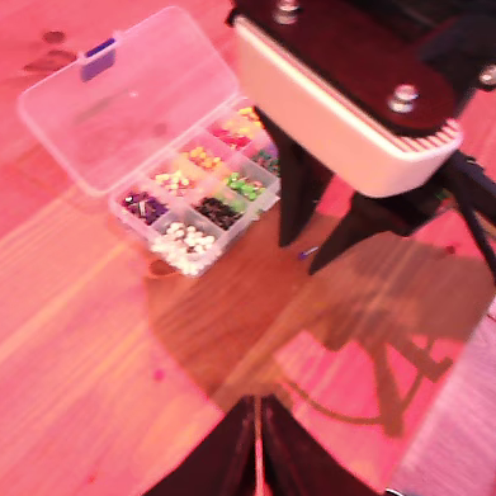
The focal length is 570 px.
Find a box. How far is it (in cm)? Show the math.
Location: (141, 119)
Edges: (92, 50), (237, 236)
Size in the image = √((237 - 92)² + (236 - 50)²) = 236 px
Actual size ≈ 13.7 cm
Depth = focal length × actual size / size in the image = 570 × 13.7 / 236 = 33.1 cm
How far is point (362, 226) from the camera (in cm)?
25.9
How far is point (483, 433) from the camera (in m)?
1.13
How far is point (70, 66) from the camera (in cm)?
31.6
